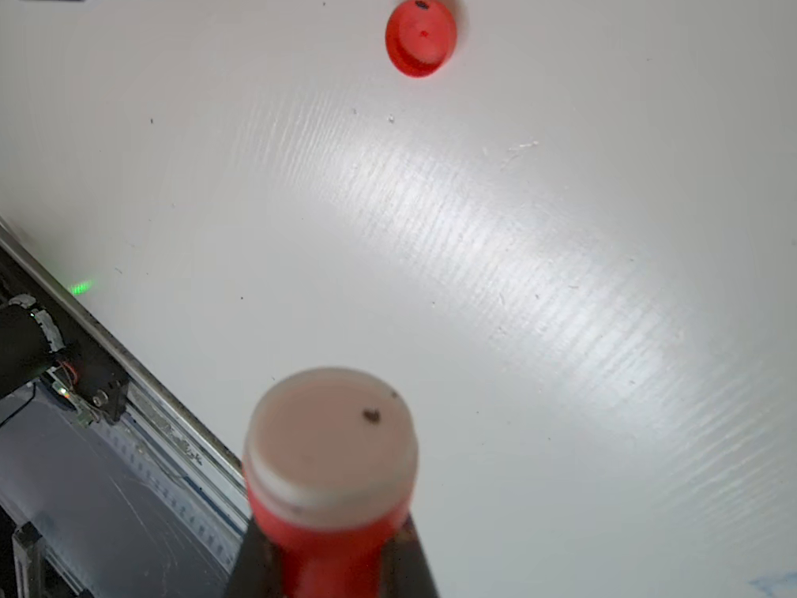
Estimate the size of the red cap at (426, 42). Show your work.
Actual size ~ 2.6 cm
Endpoints: (394, 9), (445, 61)
Size in pixels = sqrt((445 - 394)**2 + (61 - 9)**2) = 73 px
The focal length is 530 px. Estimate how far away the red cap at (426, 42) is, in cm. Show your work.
Depth = focal length * actual size / size in pixels = 530 * 2.6 / 73 = 18.9 cm
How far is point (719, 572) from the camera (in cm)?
21.9
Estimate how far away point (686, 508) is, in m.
0.216
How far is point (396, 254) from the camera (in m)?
0.243
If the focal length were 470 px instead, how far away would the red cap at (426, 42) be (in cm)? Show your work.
Depth = focal length * actual size / size in pixels = 470 * 2.6 / 73 = 16.7 cm
